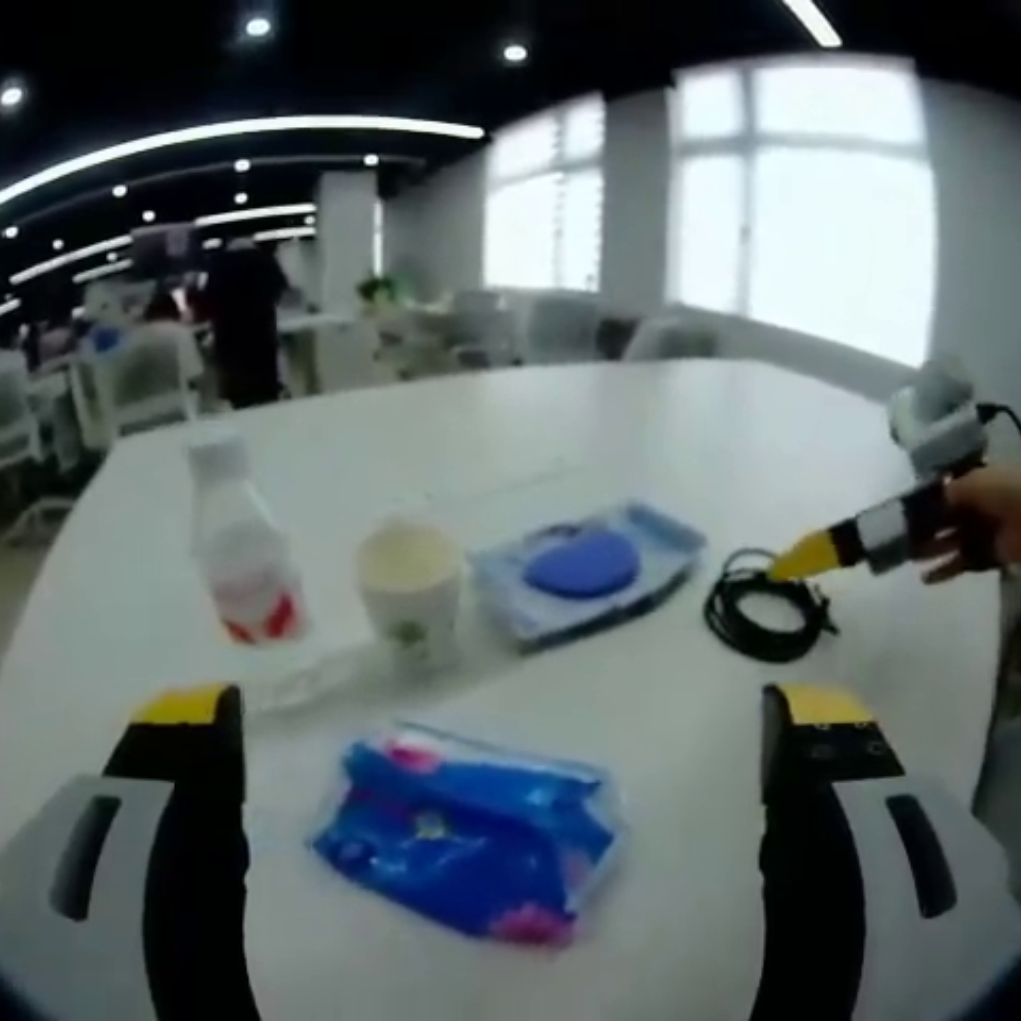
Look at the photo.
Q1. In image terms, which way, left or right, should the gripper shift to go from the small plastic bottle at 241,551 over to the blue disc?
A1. right

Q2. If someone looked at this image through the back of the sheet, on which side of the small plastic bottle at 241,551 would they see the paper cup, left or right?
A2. left

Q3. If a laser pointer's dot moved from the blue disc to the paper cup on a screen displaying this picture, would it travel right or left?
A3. left

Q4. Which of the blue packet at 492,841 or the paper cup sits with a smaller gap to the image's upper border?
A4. the paper cup

